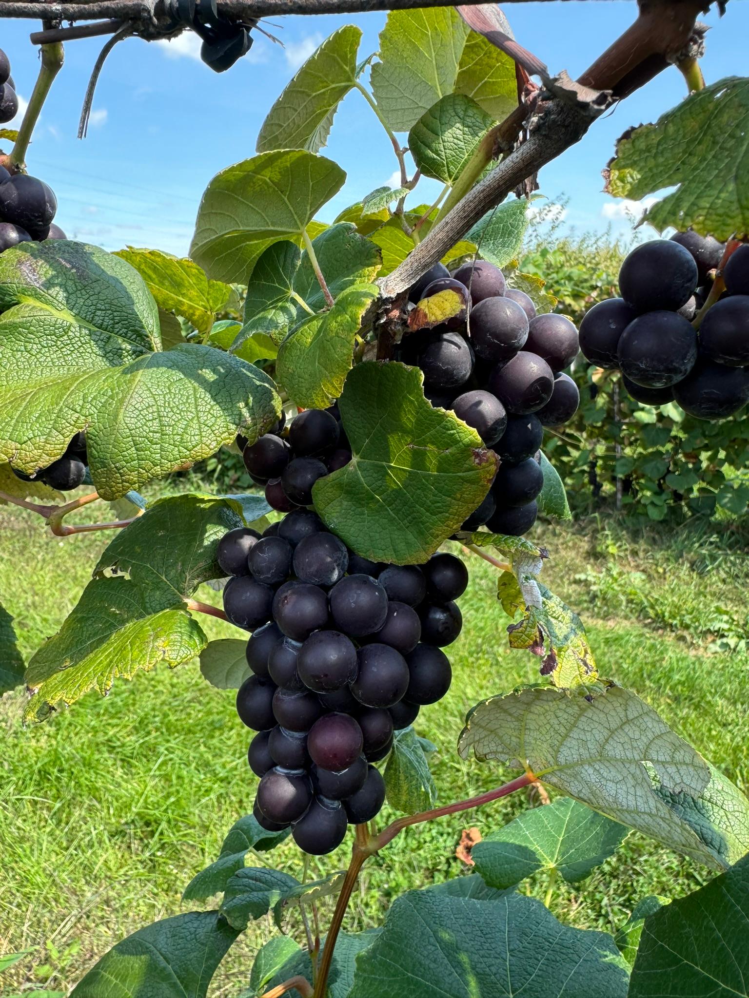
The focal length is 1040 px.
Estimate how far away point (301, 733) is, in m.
0.361
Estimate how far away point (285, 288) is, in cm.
38.9
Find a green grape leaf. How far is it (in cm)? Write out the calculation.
Pixel: (135, 603)
Endpoints: (35, 719), (223, 499)
Apparent size = √((223 − 35)² + (719 − 499)²) = 289 px
Physical size ≈ 10.9 cm
Distance = focal length × physical size ÷ apparent size = 1040 × 10.9 ÷ 289 = 39.2 cm
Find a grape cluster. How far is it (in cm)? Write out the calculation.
Pixel: (498, 380)
Endpoints: (470, 262), (530, 526)
Apparent size = √((530 − 470)² + (526 − 262)²) = 271 px
Physical size ≈ 9.1 cm
Distance = focal length × physical size ÷ apparent size = 1040 × 9.1 ÷ 271 = 34.9 cm
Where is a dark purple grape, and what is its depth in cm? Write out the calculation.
Pixel: (380, 676)
Endpoints: (376, 705), (384, 645)
Apparent size = √((384 − 376)² + (705 − 645)²) = 61 px
Physical size ≈ 2.1 cm
Distance = focal length × physical size ÷ apparent size = 1040 × 2.1 ÷ 61 = 35.8 cm
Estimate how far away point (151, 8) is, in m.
0.314
